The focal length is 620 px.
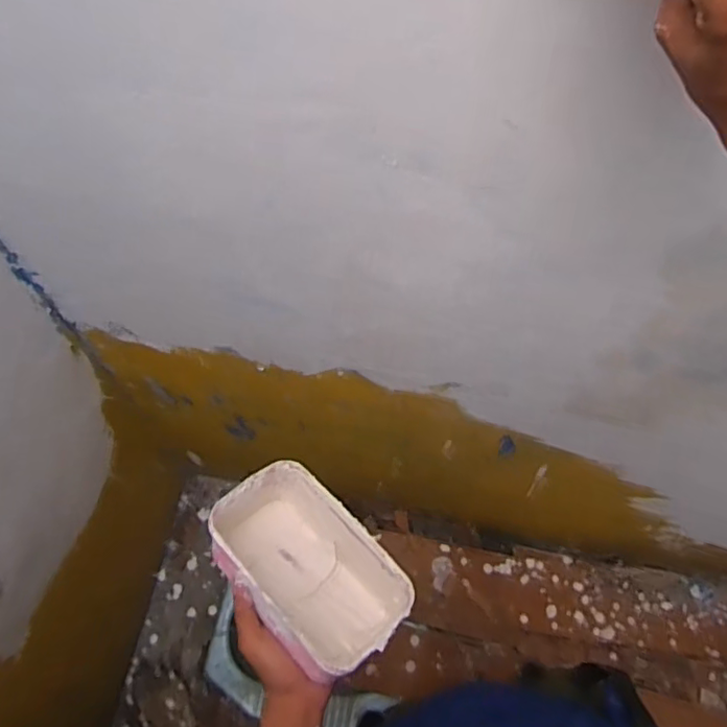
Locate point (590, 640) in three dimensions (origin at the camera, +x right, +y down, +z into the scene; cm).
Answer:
(55.5, 67.8, 151.7)

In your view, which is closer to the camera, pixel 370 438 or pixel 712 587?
pixel 370 438

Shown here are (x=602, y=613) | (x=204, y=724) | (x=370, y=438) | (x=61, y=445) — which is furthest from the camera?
(x=602, y=613)

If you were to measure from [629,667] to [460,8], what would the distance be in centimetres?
157.7

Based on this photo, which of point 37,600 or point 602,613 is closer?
point 37,600

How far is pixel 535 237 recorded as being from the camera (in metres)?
0.63

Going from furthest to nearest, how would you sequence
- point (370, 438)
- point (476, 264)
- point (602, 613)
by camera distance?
point (602, 613), point (370, 438), point (476, 264)

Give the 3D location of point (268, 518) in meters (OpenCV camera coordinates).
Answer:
(-0.097, 0.159, 0.637)

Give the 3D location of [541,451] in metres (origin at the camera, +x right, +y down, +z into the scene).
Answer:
(0.349, 0.173, 1.216)

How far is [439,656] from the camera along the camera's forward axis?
1435 millimetres

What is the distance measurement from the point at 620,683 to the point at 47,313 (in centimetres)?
88.1

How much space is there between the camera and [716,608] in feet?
5.11

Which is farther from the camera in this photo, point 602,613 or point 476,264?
point 602,613

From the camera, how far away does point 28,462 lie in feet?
3.10

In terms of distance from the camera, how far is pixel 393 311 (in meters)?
0.79

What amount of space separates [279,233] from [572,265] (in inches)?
12.93

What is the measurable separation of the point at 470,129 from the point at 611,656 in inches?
56.78

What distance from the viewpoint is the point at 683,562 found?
1.54 m

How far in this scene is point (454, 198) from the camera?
59.0cm

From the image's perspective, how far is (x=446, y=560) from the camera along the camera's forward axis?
148.7 cm

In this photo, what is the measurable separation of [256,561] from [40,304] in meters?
0.54

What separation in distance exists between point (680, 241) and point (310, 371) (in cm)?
55.1

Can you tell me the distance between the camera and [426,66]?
1.528ft
